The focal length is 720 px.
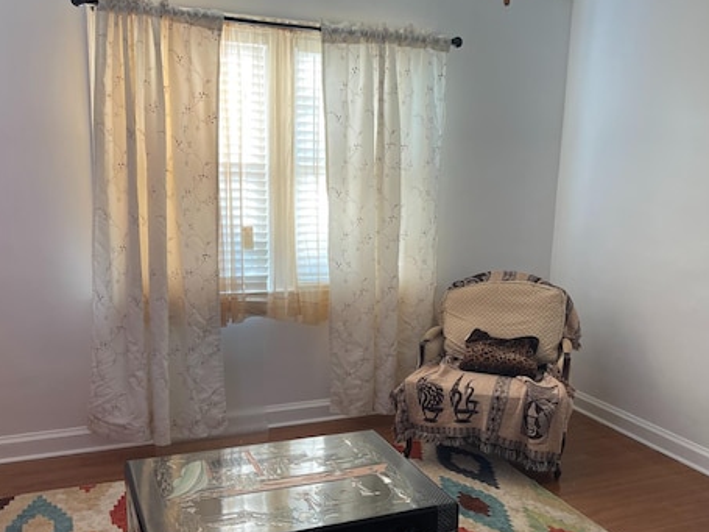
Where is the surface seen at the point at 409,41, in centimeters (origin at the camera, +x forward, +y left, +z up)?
(388, -29, 119)

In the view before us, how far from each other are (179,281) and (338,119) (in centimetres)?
116

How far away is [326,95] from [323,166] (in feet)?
1.18

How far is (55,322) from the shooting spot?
3546mm

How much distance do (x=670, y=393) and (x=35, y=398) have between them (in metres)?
3.21

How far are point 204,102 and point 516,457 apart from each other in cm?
223

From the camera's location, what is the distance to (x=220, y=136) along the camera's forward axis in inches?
144

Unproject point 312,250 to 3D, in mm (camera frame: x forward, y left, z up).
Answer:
(3907, 224, 82)

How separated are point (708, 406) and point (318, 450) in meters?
2.10

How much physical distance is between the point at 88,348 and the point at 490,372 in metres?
1.99

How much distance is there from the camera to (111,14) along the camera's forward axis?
3.36 m

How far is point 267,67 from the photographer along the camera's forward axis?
146 inches

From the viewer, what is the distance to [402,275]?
13.5 feet

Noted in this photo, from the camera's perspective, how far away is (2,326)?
136 inches

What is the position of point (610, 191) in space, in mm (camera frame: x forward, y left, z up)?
(4112, -1467, 429)

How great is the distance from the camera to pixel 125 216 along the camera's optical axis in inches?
136

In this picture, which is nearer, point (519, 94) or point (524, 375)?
point (524, 375)

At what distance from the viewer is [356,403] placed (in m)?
4.00

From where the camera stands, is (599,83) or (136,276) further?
(599,83)

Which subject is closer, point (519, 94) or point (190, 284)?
point (190, 284)

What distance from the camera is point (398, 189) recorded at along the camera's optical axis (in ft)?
13.0
